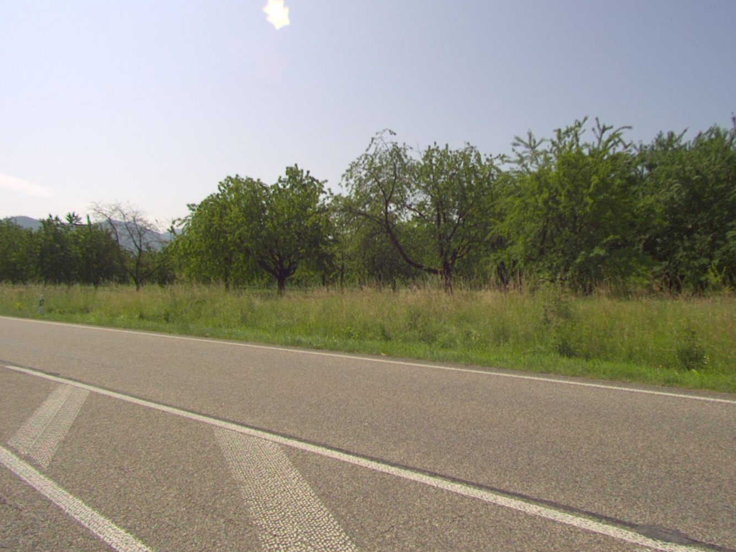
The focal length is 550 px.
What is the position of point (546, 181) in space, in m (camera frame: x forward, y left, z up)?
(19.55, -6.42, 3.32)

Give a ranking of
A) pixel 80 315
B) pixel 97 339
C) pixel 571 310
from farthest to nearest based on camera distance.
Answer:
pixel 80 315, pixel 97 339, pixel 571 310

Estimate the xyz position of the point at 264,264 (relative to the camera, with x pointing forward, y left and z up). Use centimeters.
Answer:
(2958, 553, 63)

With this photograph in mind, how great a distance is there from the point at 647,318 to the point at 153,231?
60.6 m

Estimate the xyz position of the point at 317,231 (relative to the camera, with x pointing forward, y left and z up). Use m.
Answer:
(30.58, 2.78, 2.42)

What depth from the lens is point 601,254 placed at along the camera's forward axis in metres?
17.7

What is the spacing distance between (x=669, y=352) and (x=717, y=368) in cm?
96

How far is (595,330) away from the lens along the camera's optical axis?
1031 cm

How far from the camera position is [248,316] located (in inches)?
680

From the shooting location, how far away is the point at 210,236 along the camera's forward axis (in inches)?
1024

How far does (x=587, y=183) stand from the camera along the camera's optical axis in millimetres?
19365

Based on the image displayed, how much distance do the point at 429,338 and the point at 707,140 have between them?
59.5 ft

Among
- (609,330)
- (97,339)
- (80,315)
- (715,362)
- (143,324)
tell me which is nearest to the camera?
(715,362)

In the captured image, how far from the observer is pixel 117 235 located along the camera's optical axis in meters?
61.1

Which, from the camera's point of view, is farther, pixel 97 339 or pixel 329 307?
pixel 329 307

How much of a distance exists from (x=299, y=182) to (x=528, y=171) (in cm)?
1473

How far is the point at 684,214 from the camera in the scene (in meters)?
22.8

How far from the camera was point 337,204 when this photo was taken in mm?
30966

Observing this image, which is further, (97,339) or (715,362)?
(97,339)

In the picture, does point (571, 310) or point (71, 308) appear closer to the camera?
point (571, 310)

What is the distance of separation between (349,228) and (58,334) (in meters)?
18.5

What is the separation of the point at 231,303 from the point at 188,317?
1.52 meters

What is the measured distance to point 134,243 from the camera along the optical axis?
63486 mm
